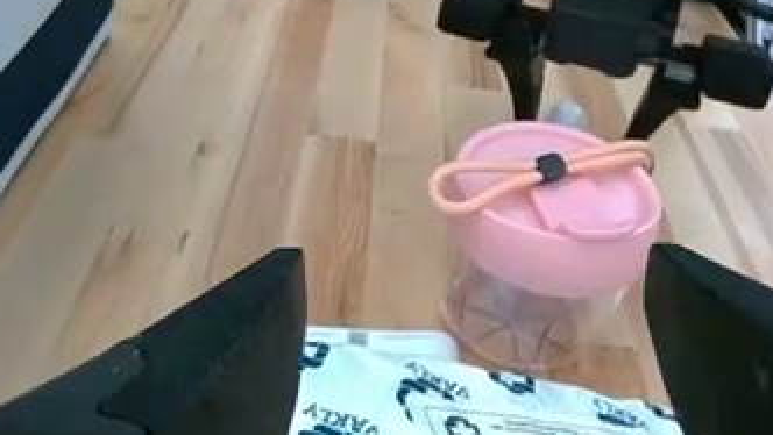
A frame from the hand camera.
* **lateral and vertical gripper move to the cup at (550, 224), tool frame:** 0.044 m right; 0.077 m down
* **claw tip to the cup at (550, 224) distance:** 0.201 m
